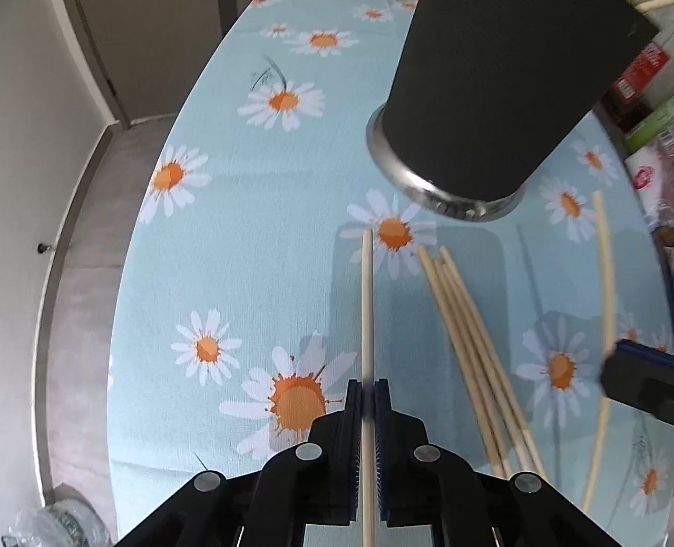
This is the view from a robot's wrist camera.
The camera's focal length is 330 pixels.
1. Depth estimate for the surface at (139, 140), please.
130.9cm
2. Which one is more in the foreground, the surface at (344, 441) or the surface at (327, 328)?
the surface at (344, 441)
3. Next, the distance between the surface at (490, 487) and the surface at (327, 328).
10.9cm
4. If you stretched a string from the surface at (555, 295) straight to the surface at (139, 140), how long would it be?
174.6cm
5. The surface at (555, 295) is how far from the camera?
17.6cm
